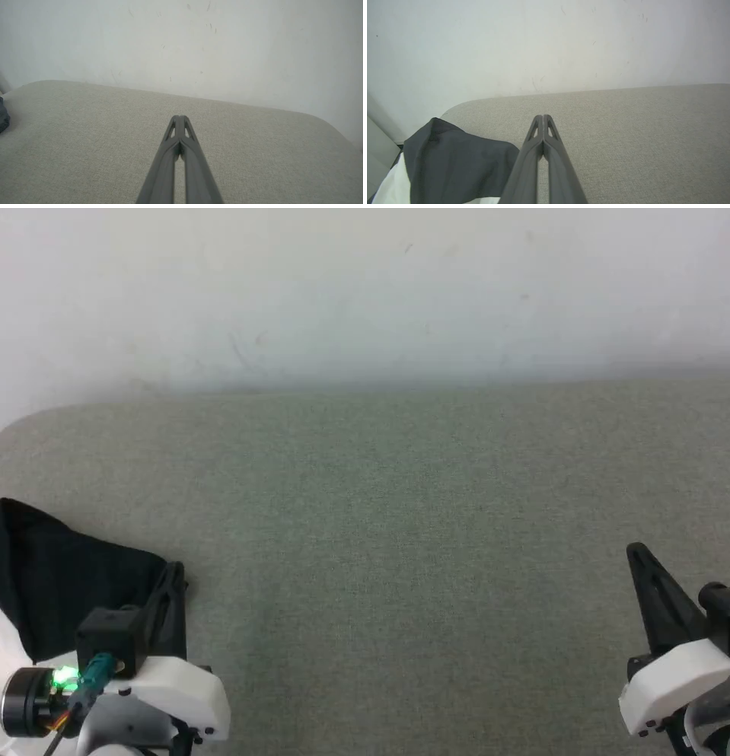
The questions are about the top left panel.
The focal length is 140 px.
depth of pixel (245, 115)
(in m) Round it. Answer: 0.40 m
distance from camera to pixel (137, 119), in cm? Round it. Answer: 33 cm
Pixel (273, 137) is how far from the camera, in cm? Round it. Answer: 32 cm
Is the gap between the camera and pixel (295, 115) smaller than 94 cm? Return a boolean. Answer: True
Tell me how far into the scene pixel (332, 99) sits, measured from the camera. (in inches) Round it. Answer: 21 in
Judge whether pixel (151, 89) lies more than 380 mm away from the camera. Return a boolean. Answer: True
